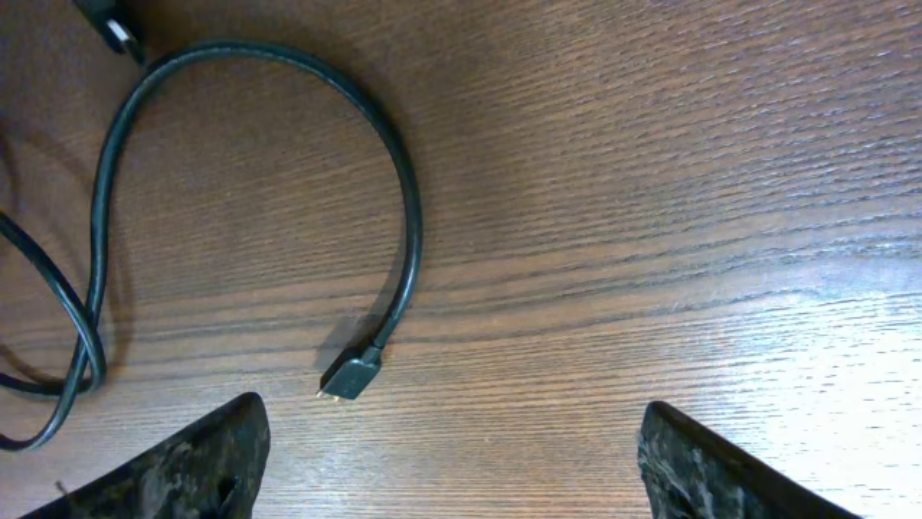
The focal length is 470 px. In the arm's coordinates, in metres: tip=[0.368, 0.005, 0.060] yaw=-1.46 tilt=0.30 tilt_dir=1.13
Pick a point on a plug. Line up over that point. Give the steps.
Plug: at (347, 376)
Where the gripper would land: (509, 305)
Error right in the picture: about -0.060 m
Error up in the picture: about -0.034 m
Picture right, in the arm's axes = (cos(yaw), sin(yaw)) = (cos(-1.46), sin(-1.46)) = (0.111, -0.994)
Picture up, in the arm's axes = (-sin(yaw), cos(yaw)) = (0.994, 0.111)
Move = error right * picture right + error up * picture up = -0.060 * (0.111, -0.994) + (-0.034) * (0.994, 0.111) = (-0.040, 0.056) m
Goal = tip + move = (0.368, 0.005) + (-0.040, 0.056) = (0.328, 0.061) m
Length of the move = sqrt((-0.040)^2 + 0.056^2) = 0.069 m
Already lined up (within 0.02 m)? 0.069 >= 0.02, so no
